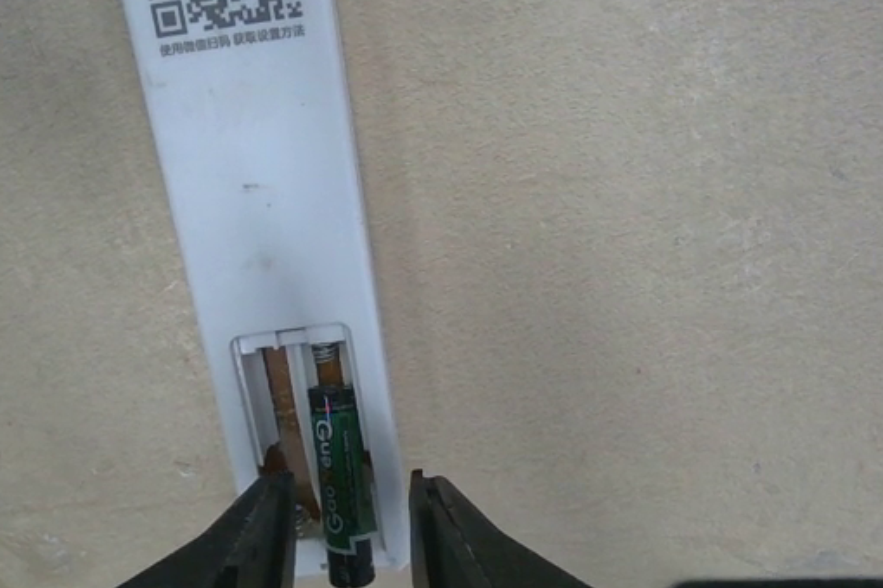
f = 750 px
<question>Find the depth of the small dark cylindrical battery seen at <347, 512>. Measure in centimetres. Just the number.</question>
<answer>15.8</answer>
